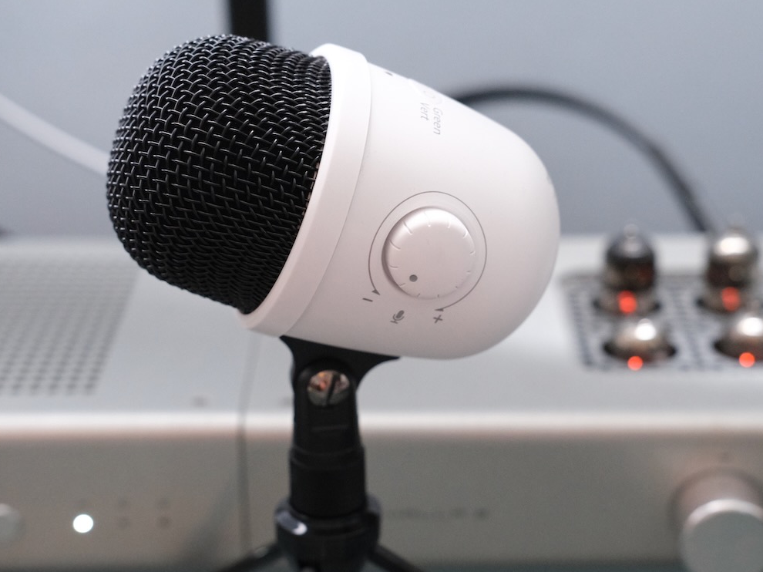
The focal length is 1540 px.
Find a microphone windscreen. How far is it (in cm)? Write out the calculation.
Pixel: (220, 165)
Opposite edges: (183, 287), (256, 41)
Size in pixels = sqrt((256 - 183)^2 + (287 - 41)^2) = 257 px
Physical size: about 5.4 cm
Depth = focal length * physical size / size in pixels = 1540 * 5.4 / 257 = 32.4 cm
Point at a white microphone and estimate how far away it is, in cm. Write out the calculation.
Pixel: (333, 198)
Opposite edges: (119, 131), (549, 270)
Size in pixels = sqrt((549 - 119)^2 + (270 - 131)^2) = 452 px
Physical size: about 9.6 cm
Depth = focal length * physical size / size in pixels = 1540 * 9.6 / 452 = 32.7 cm
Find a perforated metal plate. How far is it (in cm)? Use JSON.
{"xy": [694, 324], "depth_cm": 45.7}
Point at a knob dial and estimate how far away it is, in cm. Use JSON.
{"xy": [724, 530], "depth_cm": 40.0}
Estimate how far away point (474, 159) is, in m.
0.334
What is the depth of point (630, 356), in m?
0.433
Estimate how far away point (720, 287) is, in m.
0.461
